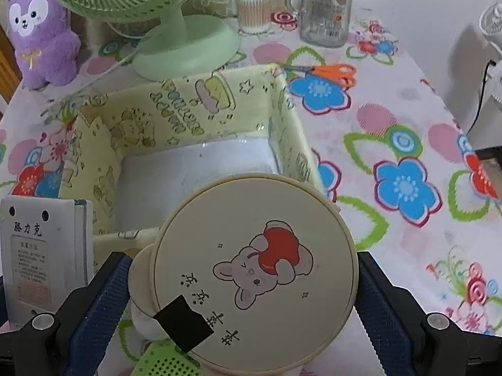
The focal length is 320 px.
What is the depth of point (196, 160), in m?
0.342
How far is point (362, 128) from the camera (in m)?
0.360
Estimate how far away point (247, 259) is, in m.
0.107
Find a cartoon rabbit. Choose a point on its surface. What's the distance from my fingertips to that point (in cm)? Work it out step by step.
Where the fingertips would meet: at (243, 259), depth ≈ 12.9 cm
Cartoon rabbit: at (275, 257), depth ≈ 10.6 cm
Ahead = object depth − fingertip depth = 10.6 − 12.9 = -2.3 cm
Right of the fingertips ≈ 1.1 cm
Down from the fingertips ≈ -0.7 cm
Straight-line distance = √(ahead² + right² + down²) = √((-2.3)² + 1.1² + (-0.7)²) = 2.6 cm
